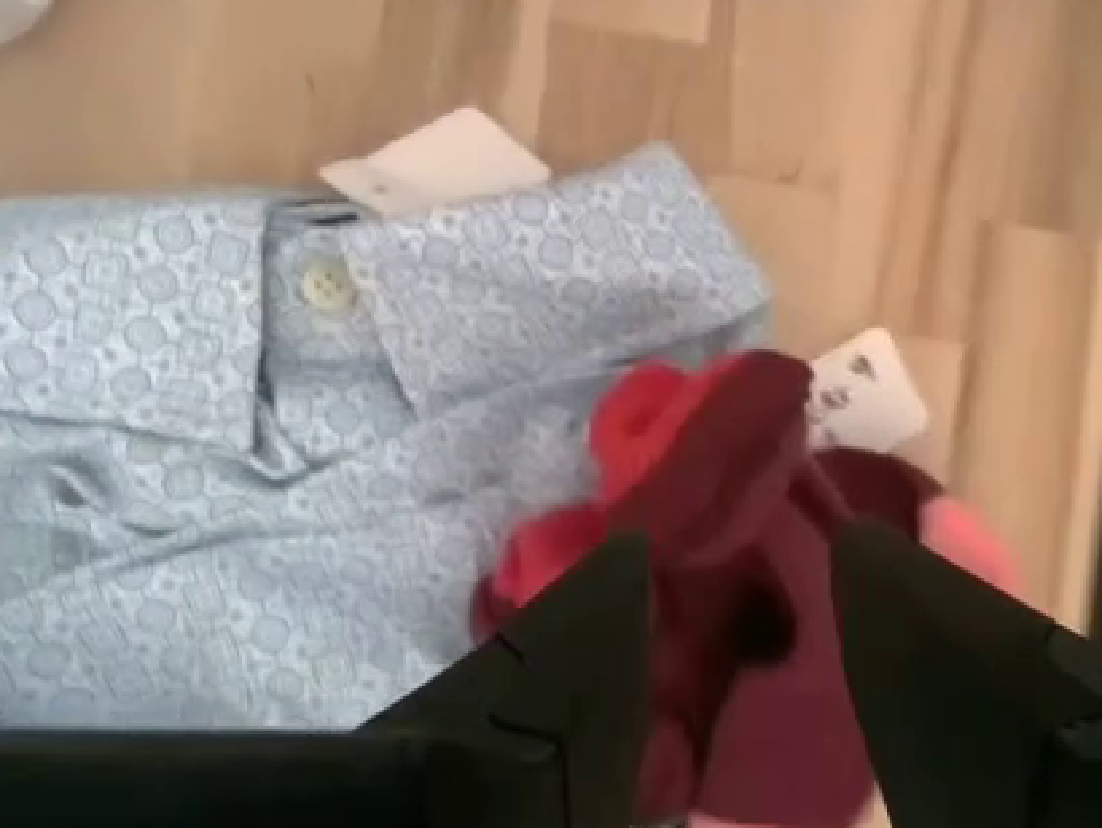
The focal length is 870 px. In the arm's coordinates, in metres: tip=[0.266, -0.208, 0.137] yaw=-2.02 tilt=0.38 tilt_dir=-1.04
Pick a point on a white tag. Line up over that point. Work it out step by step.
White tag: pixel (869, 401)
Where the gripper would land: (611, 479)
Gap right in the picture: about 0.082 m
Gap up in the picture: about 0.016 m
Picture right, in the arm's axes = (cos(yaw), sin(yaw)) = (cos(-2.02), sin(-2.02)) = (-0.434, -0.901)
Picture up, in the arm's axes = (-sin(yaw), cos(yaw)) = (0.901, -0.434)
Move = gap right * picture right + gap up * picture up = 0.082 * (-0.434, -0.901) + 0.016 * (0.901, -0.434) = (-0.021, -0.081) m
New position = tip + move = (0.266, -0.208) + (-0.021, -0.081) = (0.245, -0.289) m
Distance to move = sqrt((-0.021)^2 + (-0.081)^2) = 0.084 m
Lined up already (within 0.02 m)? 0.084 >= 0.02, so no
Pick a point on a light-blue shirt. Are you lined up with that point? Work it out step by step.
Light-blue shirt: pixel (138, 431)
Where the gripper would land: (611, 479)
Gap right in the picture: about -0.099 m
Gap up in the picture: about 0.014 m
Picture right, in the arm's axes = (cos(yaw), sin(yaw)) = (cos(-2.02), sin(-2.02)) = (-0.434, -0.901)
Picture up, in the arm's axes = (-sin(yaw), cos(yaw)) = (0.901, -0.434)
Move = gap right * picture right + gap up * picture up = -0.099 * (-0.434, -0.901) + 0.014 * (0.901, -0.434) = (0.056, 0.083) m
New position = tip + move = (0.266, -0.208) + (0.056, 0.083) = (0.322, -0.125) m
Distance to move = sqrt(0.056^2 + 0.083^2) = 0.100 m
Lined up (within 0.02 m)? 0.100 >= 0.02, so no
